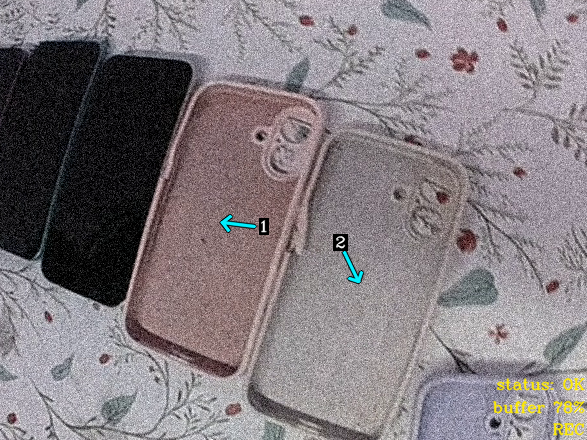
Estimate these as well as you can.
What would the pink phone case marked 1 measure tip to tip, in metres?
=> About 0.152 m.
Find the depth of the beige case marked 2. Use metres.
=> About 0.215 m.
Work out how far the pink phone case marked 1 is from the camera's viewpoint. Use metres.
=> About 0.226 m.
